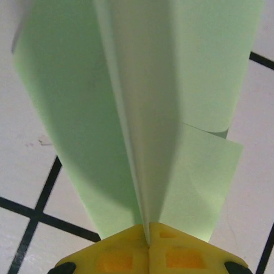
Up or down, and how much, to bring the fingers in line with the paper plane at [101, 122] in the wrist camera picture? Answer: up: 3.7 cm
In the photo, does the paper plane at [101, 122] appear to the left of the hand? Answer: yep
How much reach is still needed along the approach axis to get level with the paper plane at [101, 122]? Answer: approximately 2.7 cm
